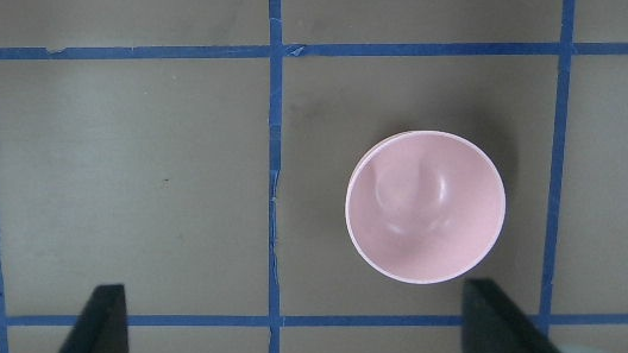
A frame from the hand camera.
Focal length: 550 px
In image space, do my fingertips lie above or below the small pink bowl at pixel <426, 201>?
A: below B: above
A

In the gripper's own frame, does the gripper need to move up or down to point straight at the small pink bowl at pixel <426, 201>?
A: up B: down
B

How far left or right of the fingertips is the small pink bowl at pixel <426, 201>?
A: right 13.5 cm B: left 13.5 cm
A

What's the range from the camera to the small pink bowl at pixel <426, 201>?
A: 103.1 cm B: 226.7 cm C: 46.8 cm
C

